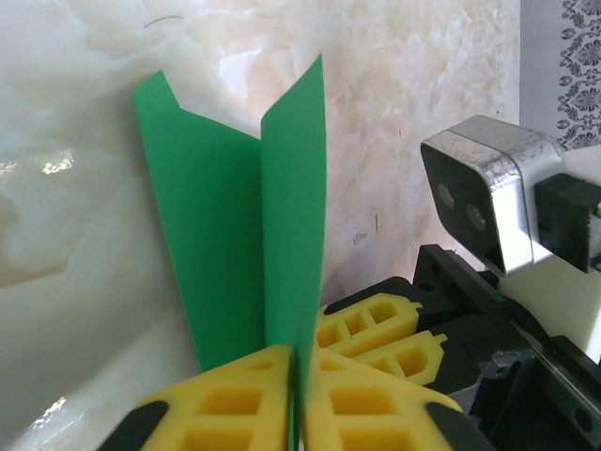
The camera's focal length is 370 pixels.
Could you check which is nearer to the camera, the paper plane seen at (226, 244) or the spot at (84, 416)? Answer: spot at (84, 416)
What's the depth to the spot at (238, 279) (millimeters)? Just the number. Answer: 124
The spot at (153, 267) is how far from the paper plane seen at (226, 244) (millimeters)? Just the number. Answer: 24
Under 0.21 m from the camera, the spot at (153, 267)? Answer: yes
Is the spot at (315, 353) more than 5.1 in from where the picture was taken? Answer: no
